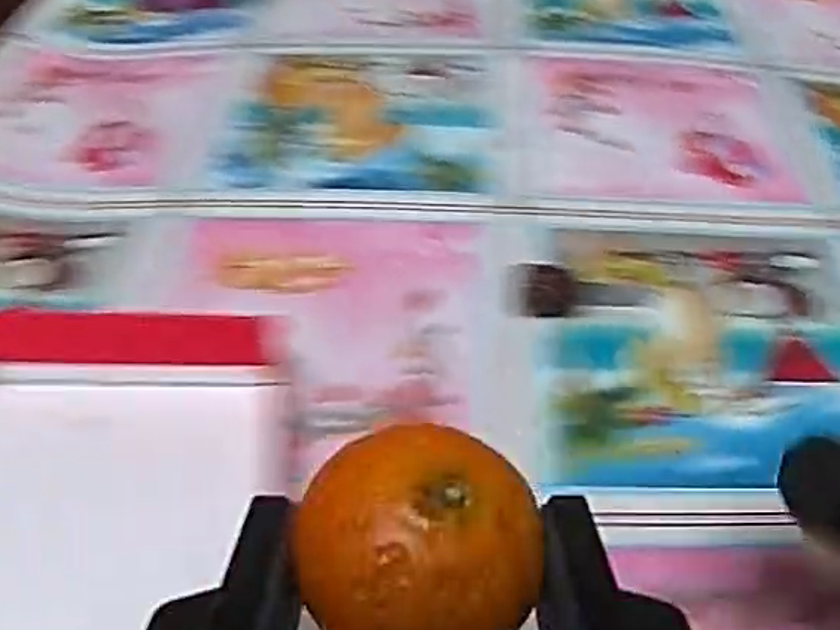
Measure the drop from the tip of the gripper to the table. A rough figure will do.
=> 11 cm.
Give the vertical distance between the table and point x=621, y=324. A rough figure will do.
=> 0 cm.
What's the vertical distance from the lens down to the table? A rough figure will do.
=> 23 cm.
